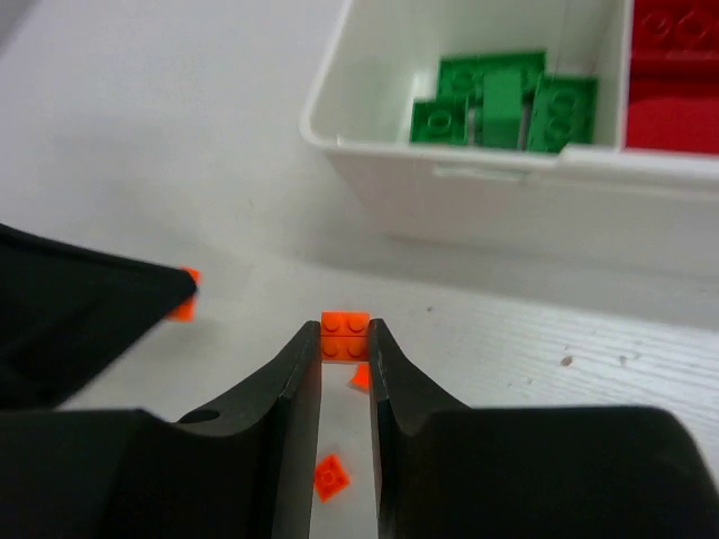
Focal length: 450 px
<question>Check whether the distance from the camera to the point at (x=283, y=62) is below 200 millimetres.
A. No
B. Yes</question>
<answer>A</answer>
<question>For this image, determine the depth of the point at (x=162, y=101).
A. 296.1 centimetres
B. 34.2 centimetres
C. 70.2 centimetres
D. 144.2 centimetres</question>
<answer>B</answer>
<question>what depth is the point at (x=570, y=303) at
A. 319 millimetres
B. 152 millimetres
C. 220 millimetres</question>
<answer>C</answer>
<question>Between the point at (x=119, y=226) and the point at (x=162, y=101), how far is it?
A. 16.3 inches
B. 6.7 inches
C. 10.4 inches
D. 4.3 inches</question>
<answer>D</answer>
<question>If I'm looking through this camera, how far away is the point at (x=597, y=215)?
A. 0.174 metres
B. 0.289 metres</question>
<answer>A</answer>
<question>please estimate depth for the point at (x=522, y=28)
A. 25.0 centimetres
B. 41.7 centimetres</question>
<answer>A</answer>
